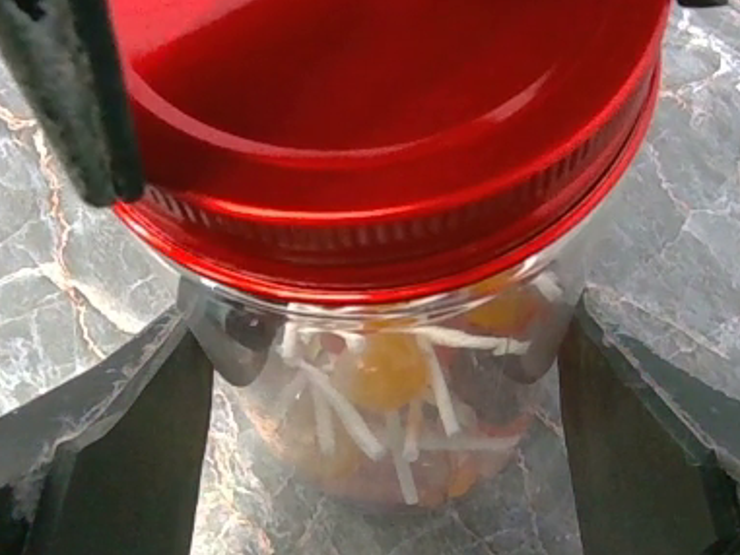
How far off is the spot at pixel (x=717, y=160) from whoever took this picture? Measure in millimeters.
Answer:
Its depth is about 217 millimeters.
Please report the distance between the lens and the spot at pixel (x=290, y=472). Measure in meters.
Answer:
It's roughly 0.179 meters from the lens.
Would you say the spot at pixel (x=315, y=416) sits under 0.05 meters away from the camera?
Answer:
no
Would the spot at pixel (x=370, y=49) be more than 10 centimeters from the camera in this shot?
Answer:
no
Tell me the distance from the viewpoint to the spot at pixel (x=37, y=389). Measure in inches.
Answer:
Roughly 7.5 inches.
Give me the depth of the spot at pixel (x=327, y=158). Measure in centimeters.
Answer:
6.9 centimeters from the camera.
